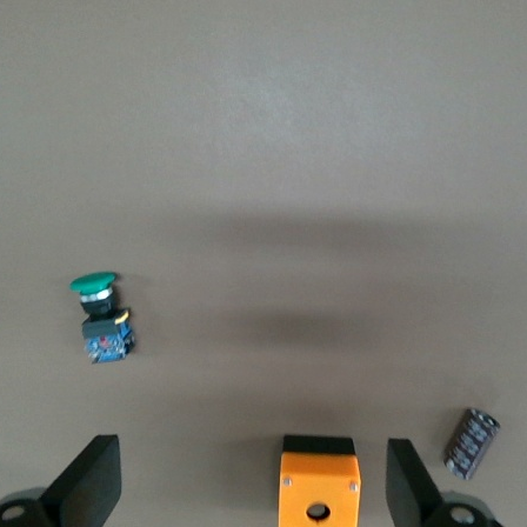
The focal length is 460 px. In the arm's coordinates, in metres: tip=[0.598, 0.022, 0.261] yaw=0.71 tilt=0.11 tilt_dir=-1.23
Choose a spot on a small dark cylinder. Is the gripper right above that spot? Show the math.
Small dark cylinder: at (472, 442)
Where the gripper would land: (284, 285)
Error right in the image: about 0.179 m
Error up in the image: about -0.151 m
Image right, in the arm's axes = (cos(yaw), sin(yaw)) = (cos(0.71), sin(0.71)) = (0.758, 0.652)
Image up, in the arm's axes = (-sin(yaw), cos(yaw)) = (-0.652, 0.758)
Move = error right * image right + error up * image up = 0.179 * (0.758, 0.652) + (-0.151) * (-0.652, 0.758) = (0.234, 0.002) m
Target = tip + move = (0.598, 0.022) + (0.234, 0.002) = (0.832, 0.024) m
Distance to move = sqrt(0.234^2 + 0.002^2) = 0.234 m
Lined up (within 0.02 m)? 0.234 >= 0.02, so no
